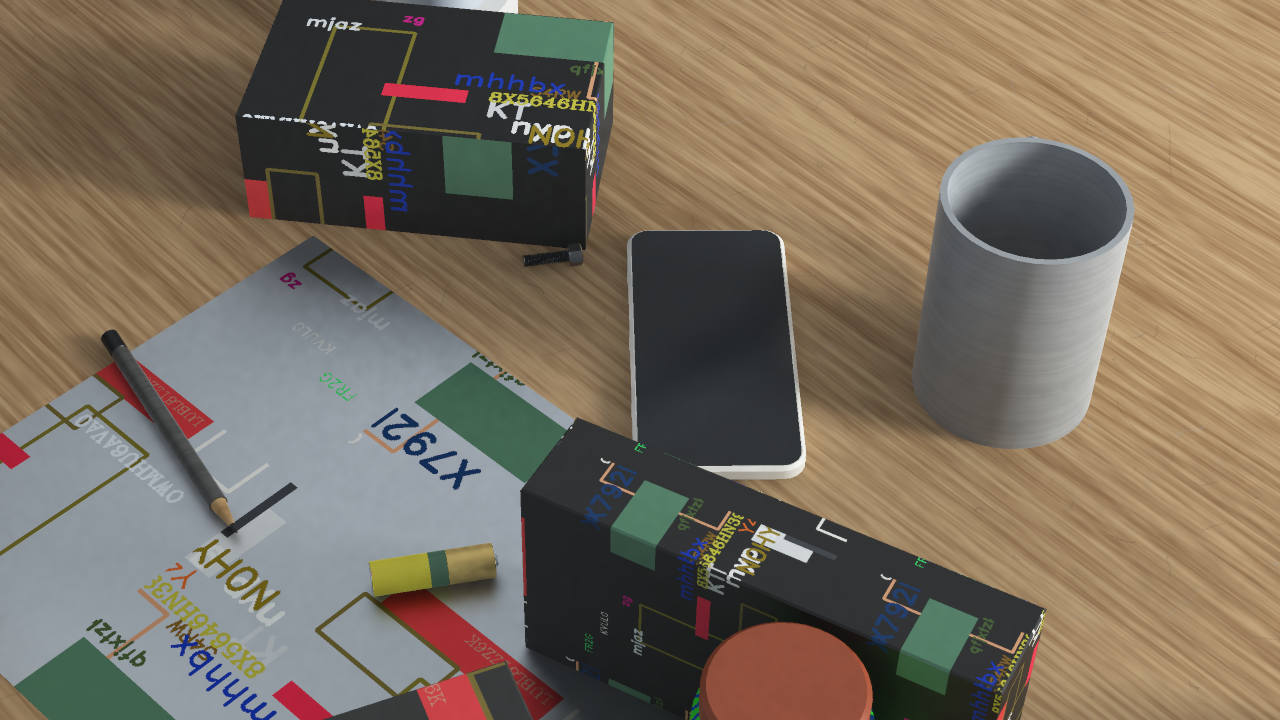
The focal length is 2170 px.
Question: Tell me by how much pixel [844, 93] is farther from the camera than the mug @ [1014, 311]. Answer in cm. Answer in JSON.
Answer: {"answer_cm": 22.8}

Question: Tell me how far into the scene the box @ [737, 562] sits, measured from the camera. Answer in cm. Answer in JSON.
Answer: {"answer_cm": 76.7}

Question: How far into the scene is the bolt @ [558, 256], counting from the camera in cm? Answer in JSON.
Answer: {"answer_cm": 100.9}

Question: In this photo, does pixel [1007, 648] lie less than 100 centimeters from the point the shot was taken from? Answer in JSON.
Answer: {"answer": true}

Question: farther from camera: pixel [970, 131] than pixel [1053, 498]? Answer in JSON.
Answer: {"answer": true}

